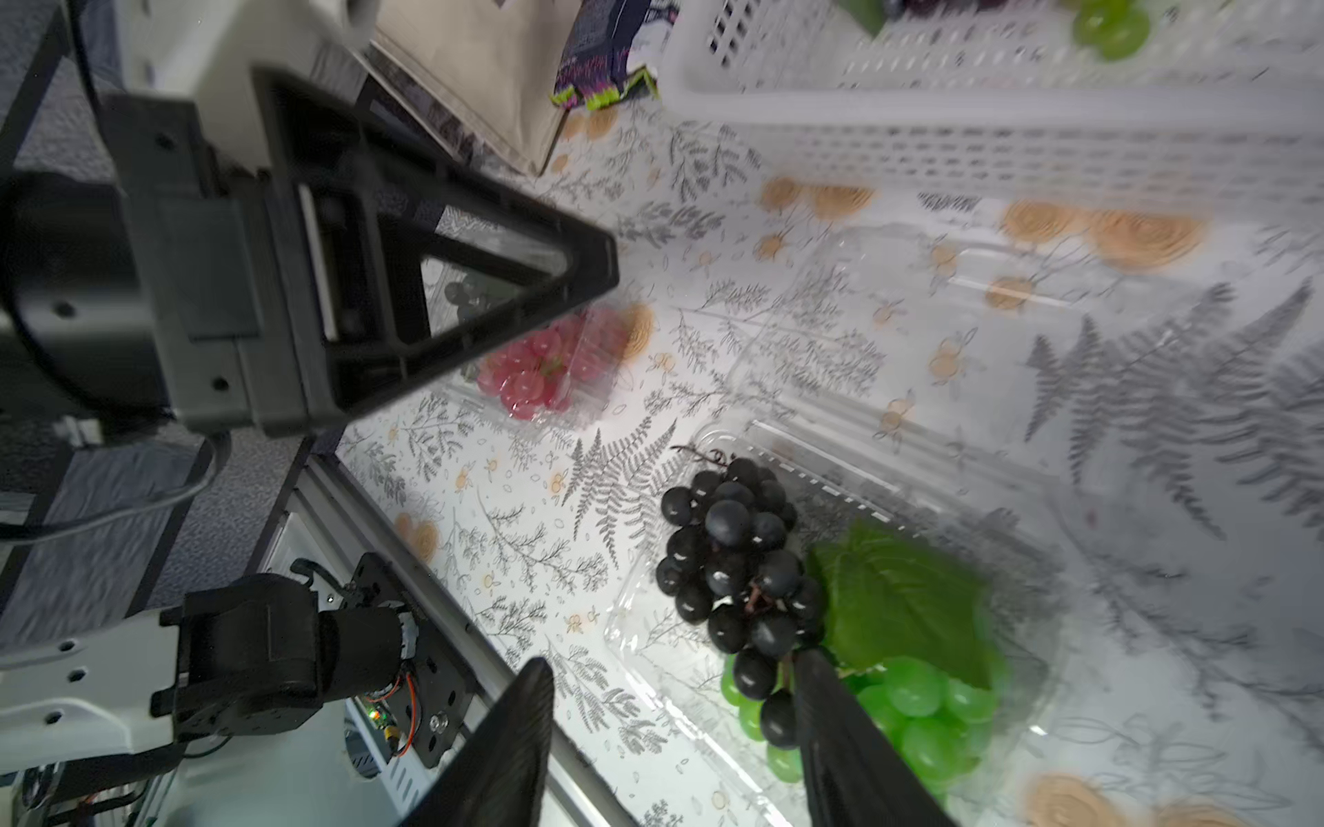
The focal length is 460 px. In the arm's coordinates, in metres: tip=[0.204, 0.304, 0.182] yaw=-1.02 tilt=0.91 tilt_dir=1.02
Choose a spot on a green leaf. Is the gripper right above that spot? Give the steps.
Green leaf: pixel (903, 595)
Going straight down, the gripper lands at: (807, 635)
Gap right in the image ~ 0.035 m
Gap up in the image ~ 0.014 m
Image right, in the arm's axes = (cos(yaw), sin(yaw)) = (cos(-1.02), sin(-1.02)) = (0.523, -0.852)
Image up, in the arm's axes = (-sin(yaw), cos(yaw)) = (0.852, 0.523)
Move = gap right * image right + gap up * image up = 0.035 * (0.523, -0.852) + 0.014 * (0.852, 0.523) = (0.030, -0.022) m
Goal = tip + move = (0.204, 0.304) + (0.030, -0.022) = (0.234, 0.282) m
Distance to move = sqrt(0.030**2 + (-0.022)**2) = 0.037 m
Lined up (within 0.02 m)? 0.037 >= 0.02, so no
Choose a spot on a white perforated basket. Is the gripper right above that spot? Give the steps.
White perforated basket: pixel (1110, 125)
Going straight down, the gripper lands at: (807, 635)
Gap right in the image ~ 0.115 m
Gap up in the image ~ 0.143 m
Image right, in the arm's axes = (cos(yaw), sin(yaw)) = (cos(-1.02), sin(-1.02)) = (0.523, -0.852)
Image up, in the arm's axes = (-sin(yaw), cos(yaw)) = (0.852, 0.523)
Move = gap right * image right + gap up * image up = 0.115 * (0.523, -0.852) + 0.143 * (0.852, 0.523) = (0.182, -0.023) m
Goal = tip + move = (0.204, 0.304) + (0.182, -0.023) = (0.386, 0.281) m
Distance to move = sqrt(0.182**2 + (-0.023)**2) = 0.183 m
Lined up (within 0.02 m)? 0.183 >= 0.02, so no
